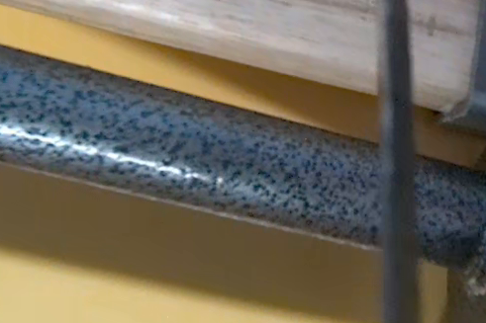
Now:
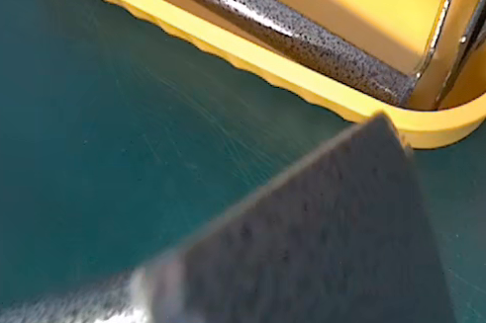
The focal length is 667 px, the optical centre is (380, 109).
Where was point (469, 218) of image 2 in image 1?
out of view
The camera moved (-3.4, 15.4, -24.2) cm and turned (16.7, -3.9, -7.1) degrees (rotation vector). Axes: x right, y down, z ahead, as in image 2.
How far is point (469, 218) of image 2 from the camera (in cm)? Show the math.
In image 1: out of view, so can't triangulate
Depth by eye ≈ 34.4 cm
